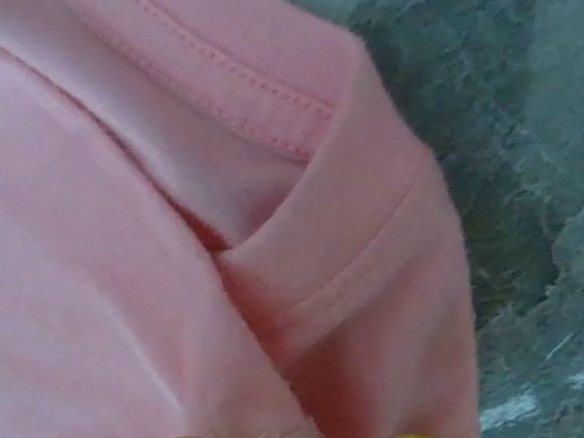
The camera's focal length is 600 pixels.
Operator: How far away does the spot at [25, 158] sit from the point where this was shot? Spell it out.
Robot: One hundred fourteen millimetres.
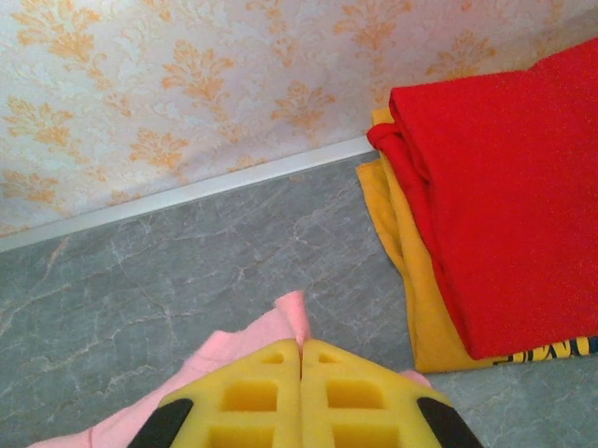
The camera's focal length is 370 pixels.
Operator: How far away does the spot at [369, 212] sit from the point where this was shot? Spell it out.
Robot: Two hundred ninety-three millimetres.
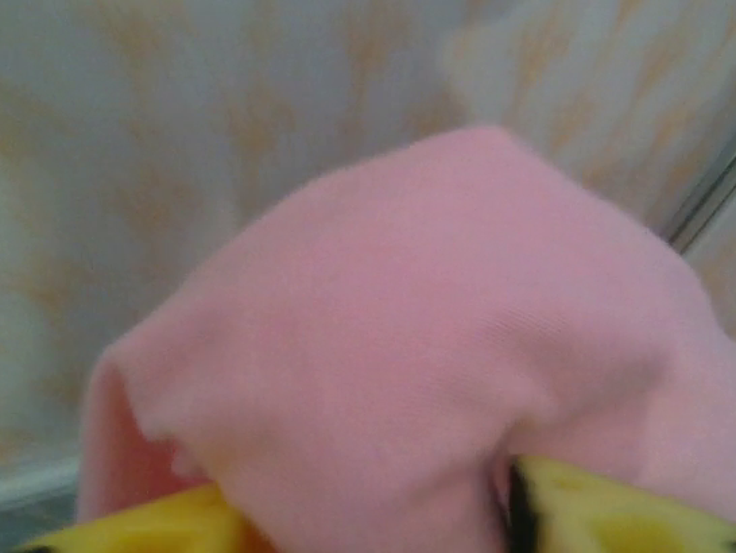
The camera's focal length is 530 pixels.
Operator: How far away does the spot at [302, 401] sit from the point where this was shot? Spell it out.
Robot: Seventy-five millimetres.
